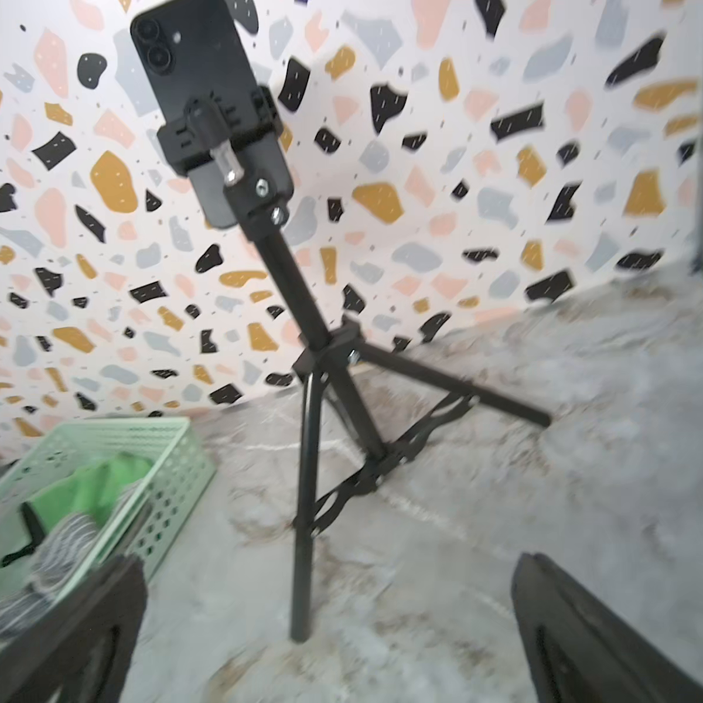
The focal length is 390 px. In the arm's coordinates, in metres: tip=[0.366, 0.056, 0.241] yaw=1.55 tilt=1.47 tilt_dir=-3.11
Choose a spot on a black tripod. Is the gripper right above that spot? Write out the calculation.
Black tripod: pixel (306, 426)
Where the gripper would land: below the image
Gap right in the image ≈ -0.071 m
Gap up in the image ≈ 0.177 m
Image right, in the arm's axes = (cos(yaw), sin(yaw)) = (cos(1.55), sin(1.55)) = (0.021, 1.000)
Image up, in the arm's axes = (-sin(yaw), cos(yaw)) = (-1.000, 0.021)
Move = gap right · image right + gap up · image up = -0.071 · (0.021, 1.000) + 0.177 · (-1.000, 0.021) = (-0.178, -0.067) m
Goal = tip + move = (0.366, 0.056) + (-0.178, -0.067) = (0.188, -0.011) m
Distance to move = √((-0.178)² + (-0.067)²) = 0.190 m
Lined up (within 0.02 m)? 0.190 ≥ 0.02, so no
